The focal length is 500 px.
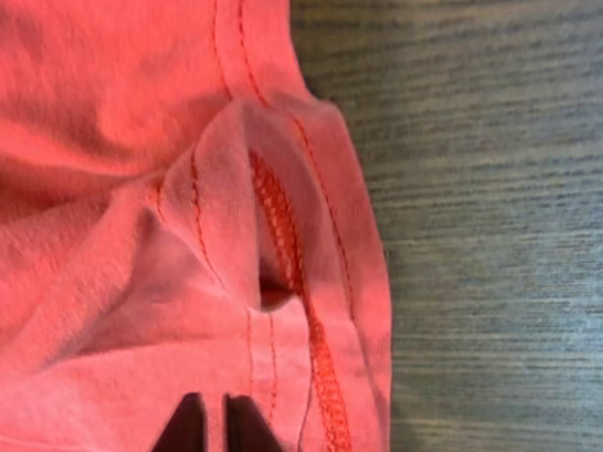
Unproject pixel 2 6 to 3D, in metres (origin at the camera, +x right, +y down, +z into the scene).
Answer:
(-0.065, -0.048, 0.100)

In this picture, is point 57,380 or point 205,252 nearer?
point 205,252

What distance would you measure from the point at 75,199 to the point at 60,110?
0.070 feet

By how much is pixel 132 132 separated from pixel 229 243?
0.034 metres

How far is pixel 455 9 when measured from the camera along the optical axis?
101 millimetres

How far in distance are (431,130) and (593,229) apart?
4.0 cm

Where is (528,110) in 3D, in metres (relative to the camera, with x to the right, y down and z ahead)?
(0.045, -0.023, 0.107)

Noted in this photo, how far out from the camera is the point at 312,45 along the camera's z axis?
0.340 feet

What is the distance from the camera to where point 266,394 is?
0.422ft

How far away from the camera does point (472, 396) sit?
0.429ft

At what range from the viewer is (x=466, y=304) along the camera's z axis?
12.2 cm

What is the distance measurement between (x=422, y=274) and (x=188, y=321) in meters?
0.058

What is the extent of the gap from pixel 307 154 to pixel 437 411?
2.98 inches

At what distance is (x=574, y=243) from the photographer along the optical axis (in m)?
0.116

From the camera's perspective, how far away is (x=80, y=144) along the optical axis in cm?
10.9

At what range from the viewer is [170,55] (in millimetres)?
102

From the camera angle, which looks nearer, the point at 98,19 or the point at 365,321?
the point at 98,19

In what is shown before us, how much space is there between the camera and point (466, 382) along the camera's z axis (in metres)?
0.129

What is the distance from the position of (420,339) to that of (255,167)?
0.194 ft

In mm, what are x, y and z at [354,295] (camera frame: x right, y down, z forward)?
(12, 16, 119)
